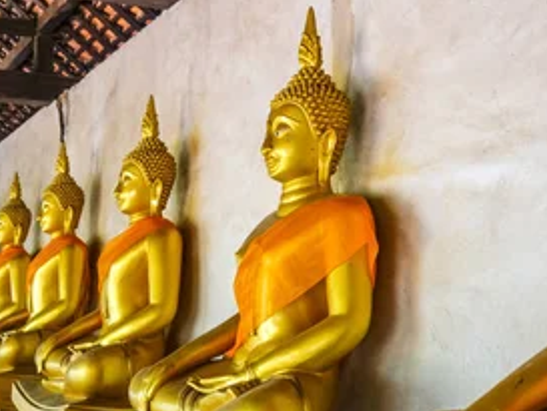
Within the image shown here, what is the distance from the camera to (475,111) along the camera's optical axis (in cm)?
174

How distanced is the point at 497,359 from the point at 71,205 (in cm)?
250

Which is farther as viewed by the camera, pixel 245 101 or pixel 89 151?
pixel 89 151

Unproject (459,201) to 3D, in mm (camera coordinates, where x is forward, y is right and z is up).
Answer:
(1758, 396, 7)

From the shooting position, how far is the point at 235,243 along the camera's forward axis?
8.54ft

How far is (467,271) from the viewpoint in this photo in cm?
171

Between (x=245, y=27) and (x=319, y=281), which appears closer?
(x=319, y=281)

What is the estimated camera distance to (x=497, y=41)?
5.62 ft

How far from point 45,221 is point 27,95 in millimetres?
1769

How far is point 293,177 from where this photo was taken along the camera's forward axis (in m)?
1.98

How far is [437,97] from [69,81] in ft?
11.7

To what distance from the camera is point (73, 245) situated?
11.7 feet

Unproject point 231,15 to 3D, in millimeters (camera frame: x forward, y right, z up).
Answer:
(2787, -147, 648)

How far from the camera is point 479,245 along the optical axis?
1.70m

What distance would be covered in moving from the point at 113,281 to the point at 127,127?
3.55ft

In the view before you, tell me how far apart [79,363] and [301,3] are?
1.28 m

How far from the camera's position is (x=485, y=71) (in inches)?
68.2

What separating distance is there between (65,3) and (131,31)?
50cm

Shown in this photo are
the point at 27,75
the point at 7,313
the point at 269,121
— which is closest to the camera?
the point at 269,121

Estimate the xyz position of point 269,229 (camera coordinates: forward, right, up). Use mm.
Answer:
(1941, -11, -59)

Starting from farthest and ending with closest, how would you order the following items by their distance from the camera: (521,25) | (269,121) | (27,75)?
(27,75), (269,121), (521,25)

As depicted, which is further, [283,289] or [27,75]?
[27,75]

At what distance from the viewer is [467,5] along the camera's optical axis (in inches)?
71.0
